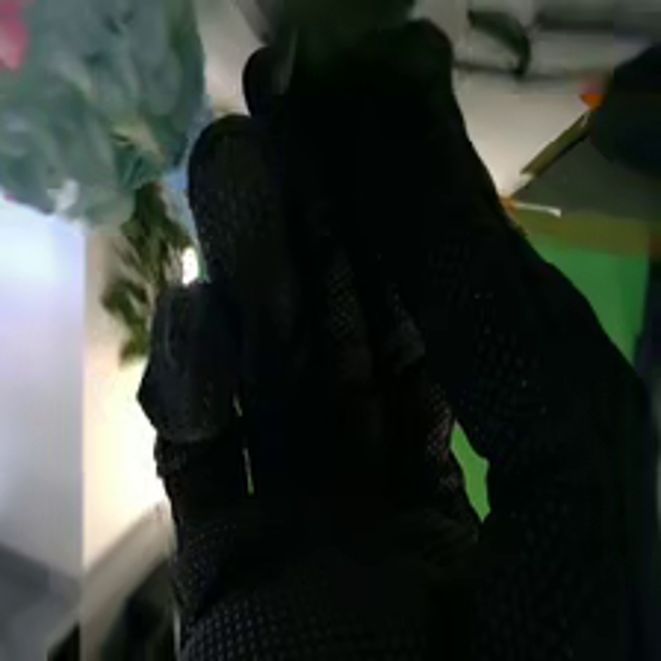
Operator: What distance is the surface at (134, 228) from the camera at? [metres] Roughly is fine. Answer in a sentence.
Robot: I'd say 2.7 m.
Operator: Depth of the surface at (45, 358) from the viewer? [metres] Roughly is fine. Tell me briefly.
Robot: Roughly 2.5 m from the viewpoint.
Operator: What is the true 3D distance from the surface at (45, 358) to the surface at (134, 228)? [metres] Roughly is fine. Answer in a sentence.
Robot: The distance is about 0.8 m.
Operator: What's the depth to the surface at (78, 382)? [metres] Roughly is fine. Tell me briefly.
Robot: Somewhere near 2.5 m.
